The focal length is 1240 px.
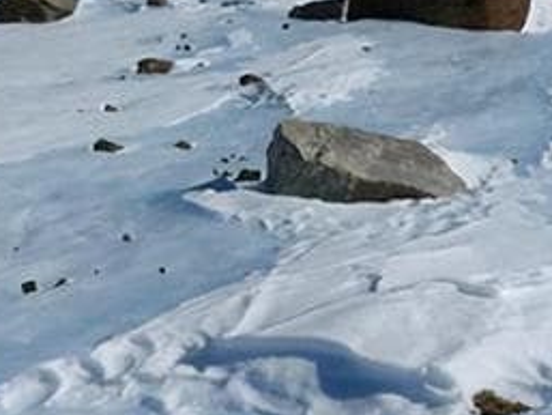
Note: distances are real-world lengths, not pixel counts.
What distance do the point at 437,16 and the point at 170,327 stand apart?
825 centimetres

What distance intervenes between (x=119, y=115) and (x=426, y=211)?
3.52 meters

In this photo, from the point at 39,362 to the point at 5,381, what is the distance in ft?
0.68

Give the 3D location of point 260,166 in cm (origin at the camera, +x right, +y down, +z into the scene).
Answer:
(-10, -28, 844)

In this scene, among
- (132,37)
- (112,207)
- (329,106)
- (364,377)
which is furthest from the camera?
(132,37)

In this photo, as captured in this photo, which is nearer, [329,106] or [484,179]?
[484,179]

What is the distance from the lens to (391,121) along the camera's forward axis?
31.7ft

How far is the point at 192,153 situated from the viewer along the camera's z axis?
8.87 meters

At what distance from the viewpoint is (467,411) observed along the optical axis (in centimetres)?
502

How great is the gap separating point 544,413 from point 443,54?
296 inches

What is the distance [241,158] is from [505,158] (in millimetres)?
1835

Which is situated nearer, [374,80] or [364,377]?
[364,377]

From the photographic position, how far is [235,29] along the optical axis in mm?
13322

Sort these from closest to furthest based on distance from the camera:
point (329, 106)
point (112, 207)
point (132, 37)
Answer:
point (112, 207)
point (329, 106)
point (132, 37)

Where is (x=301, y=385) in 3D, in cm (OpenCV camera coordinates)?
(11, 76, 531)

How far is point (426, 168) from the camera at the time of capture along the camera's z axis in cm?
772

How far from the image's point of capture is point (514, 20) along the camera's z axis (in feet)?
43.8

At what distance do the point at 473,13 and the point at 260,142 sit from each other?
16.2 ft

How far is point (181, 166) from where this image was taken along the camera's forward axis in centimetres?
852

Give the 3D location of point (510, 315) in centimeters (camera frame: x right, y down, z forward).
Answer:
(108, 50, 577)

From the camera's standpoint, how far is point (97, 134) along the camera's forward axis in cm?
944

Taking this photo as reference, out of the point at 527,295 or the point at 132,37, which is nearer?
the point at 527,295

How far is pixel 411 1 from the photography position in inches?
528
